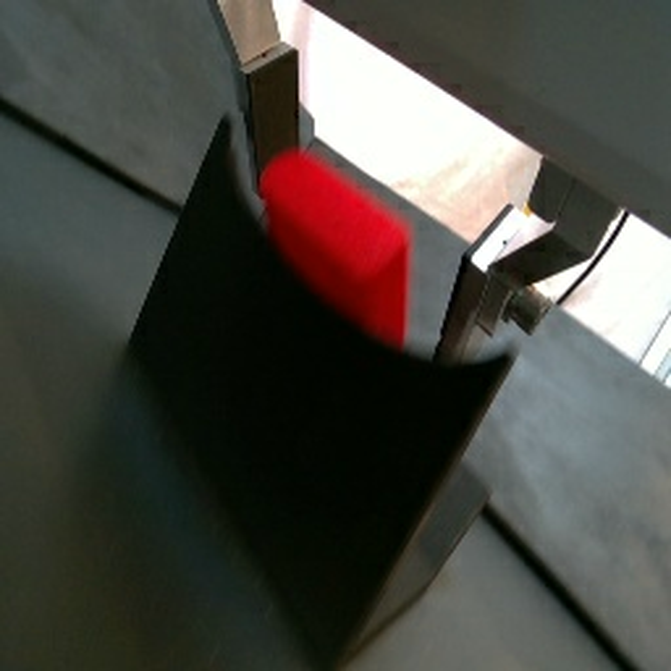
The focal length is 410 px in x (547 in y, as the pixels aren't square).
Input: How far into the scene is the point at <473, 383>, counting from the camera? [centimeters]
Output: about 9.3 cm
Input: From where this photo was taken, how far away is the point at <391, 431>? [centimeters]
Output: about 10.2 cm
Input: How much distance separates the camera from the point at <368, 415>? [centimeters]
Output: about 10.6 cm
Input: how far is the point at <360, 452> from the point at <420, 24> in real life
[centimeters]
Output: about 7.3 cm
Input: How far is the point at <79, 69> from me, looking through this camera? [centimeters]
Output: about 31.2 cm
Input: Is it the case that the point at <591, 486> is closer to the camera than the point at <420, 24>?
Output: no
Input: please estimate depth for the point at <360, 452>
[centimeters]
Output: about 10.6 cm
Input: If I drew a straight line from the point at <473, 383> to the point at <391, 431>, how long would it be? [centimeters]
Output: about 2.2 cm
